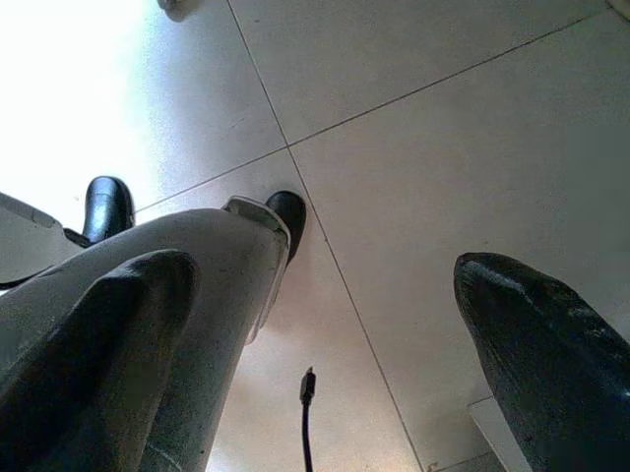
The distance from the tiled floor @ (443, 128) to the spot at (414, 46) is 12.3 cm.
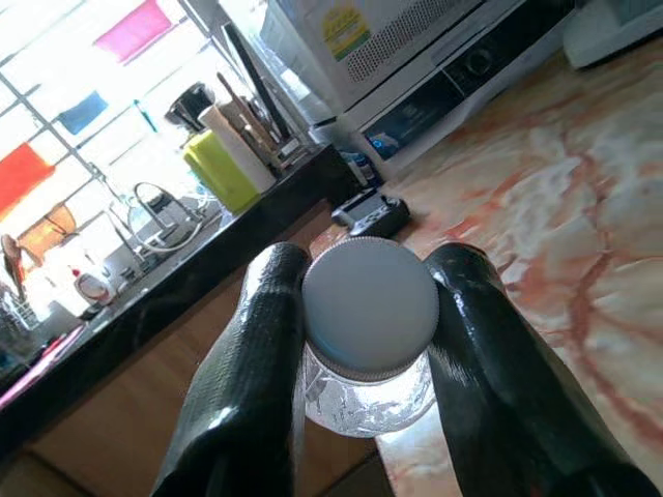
The distance from the spot at (280, 166) to the jar @ (368, 343) is 100.8 cm.
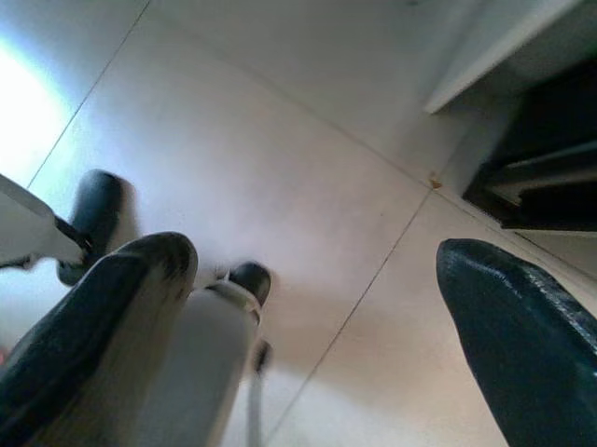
The distance from the spot at (70, 250) to the spot at (440, 161) is 57.6 cm.
